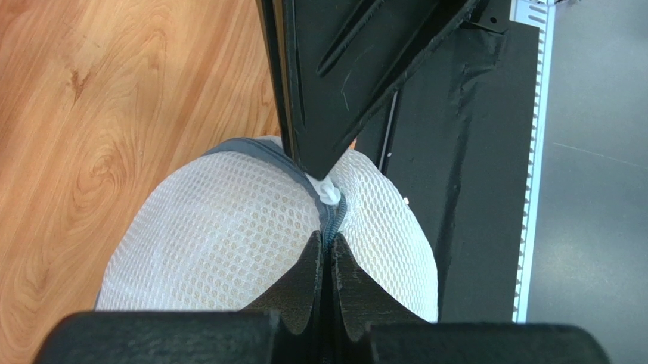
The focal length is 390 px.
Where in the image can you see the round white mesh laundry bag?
(212, 235)

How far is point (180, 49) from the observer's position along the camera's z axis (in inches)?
11.64

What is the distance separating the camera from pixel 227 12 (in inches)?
12.20

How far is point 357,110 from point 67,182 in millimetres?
224

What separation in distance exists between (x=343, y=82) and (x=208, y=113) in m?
0.185

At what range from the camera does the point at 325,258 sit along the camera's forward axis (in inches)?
4.76

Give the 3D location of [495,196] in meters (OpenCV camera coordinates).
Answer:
(0.135, 0.011, 0.303)

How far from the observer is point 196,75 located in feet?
0.959

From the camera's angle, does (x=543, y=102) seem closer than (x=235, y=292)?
No

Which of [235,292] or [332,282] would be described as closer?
[332,282]

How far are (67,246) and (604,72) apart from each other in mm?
461

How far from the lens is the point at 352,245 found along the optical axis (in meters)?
0.147

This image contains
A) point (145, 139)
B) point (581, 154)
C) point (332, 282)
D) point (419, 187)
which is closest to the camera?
point (332, 282)

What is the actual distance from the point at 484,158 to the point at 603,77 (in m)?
0.157

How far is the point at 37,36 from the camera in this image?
0.920 feet

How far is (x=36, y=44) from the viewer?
27.9 cm

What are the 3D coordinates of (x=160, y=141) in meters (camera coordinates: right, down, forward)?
(-0.116, -0.028, 0.276)

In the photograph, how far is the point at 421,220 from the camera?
0.948 feet
